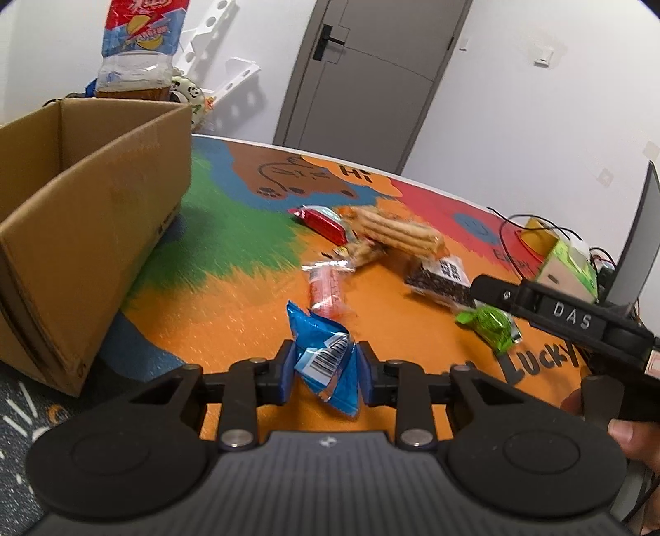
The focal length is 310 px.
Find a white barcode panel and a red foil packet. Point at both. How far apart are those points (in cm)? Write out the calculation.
White barcode panel: pixel (325, 358), depth ≈ 14.0 cm
Red foil packet: pixel (324, 222), depth ≈ 28.4 cm
Gap in the image plane ≈ 8.8 cm
Depth gap = 28.4 - 14.0 = 14.4 cm
Distance = sqrt(gap in the image plane^2 + depth gap^2) = sqrt(8.8^2 + 14.4^2) = 16.9 cm
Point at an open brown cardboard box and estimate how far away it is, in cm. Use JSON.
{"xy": [94, 231], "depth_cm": 10.5}
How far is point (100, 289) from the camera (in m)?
0.117
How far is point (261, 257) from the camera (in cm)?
24.0
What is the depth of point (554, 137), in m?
0.801
